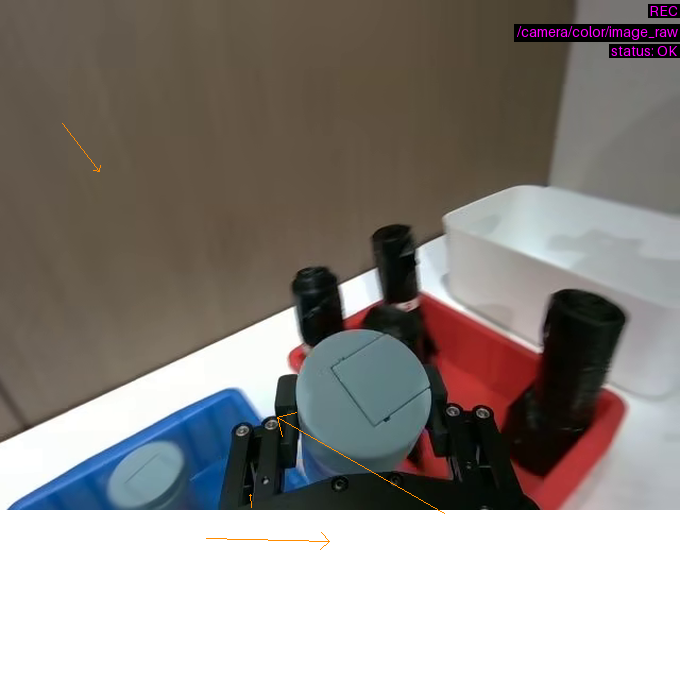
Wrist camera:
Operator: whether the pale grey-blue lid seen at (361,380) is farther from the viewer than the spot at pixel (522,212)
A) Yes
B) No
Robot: B) No
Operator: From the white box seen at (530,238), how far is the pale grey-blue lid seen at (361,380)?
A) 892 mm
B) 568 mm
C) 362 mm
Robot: B) 568 mm
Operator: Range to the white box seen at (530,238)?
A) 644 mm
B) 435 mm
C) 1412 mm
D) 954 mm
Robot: A) 644 mm
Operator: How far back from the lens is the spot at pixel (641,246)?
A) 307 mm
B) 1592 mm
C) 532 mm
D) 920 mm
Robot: C) 532 mm
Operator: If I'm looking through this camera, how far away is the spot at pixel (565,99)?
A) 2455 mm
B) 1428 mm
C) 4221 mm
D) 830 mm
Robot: D) 830 mm
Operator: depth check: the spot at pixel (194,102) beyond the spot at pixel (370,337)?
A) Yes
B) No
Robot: A) Yes
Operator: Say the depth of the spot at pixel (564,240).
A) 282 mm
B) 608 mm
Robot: B) 608 mm
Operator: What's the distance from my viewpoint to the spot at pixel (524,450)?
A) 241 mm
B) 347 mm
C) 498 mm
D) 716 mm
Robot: B) 347 mm
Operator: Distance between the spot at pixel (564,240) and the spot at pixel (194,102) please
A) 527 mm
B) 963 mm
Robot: A) 527 mm
